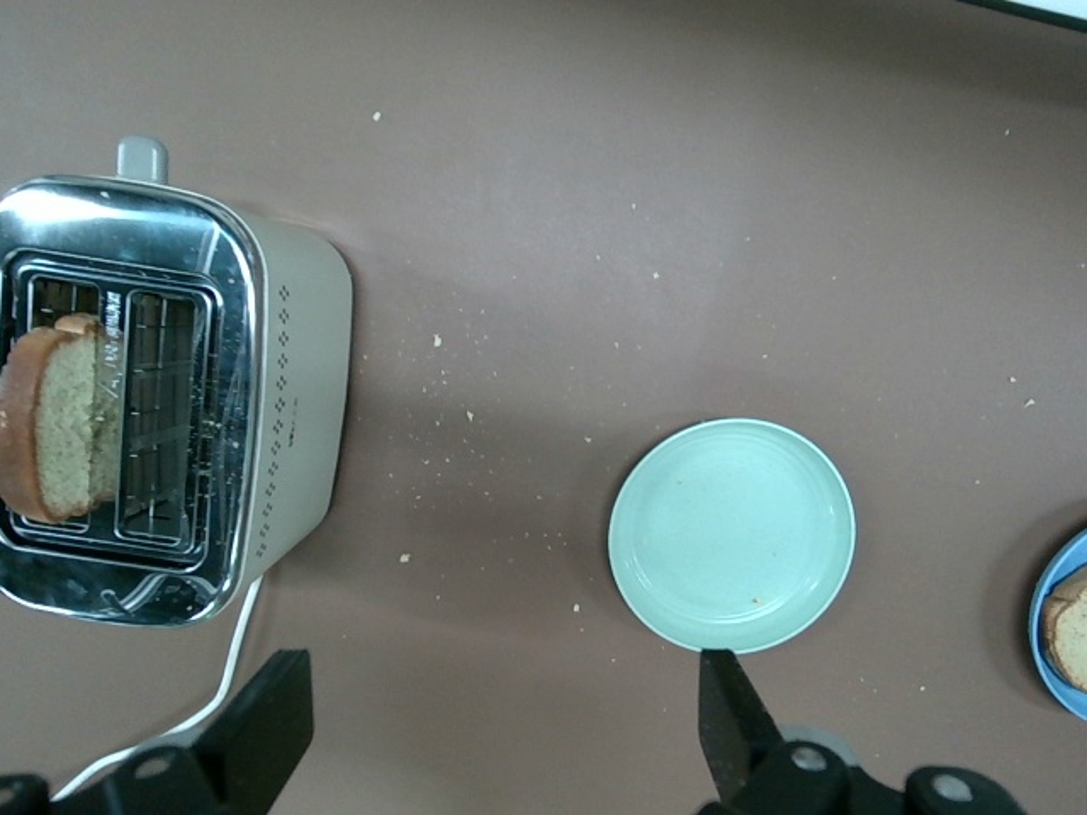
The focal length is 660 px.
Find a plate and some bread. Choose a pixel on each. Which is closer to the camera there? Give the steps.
Plate: at (734, 525), depth ≈ 54.6 cm
Bread: at (58, 420), depth ≈ 32.5 cm
Comparison: 32.5 < 54.6
Closer: bread
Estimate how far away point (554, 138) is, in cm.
50.6
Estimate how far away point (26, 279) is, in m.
0.344
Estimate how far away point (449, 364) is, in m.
0.533
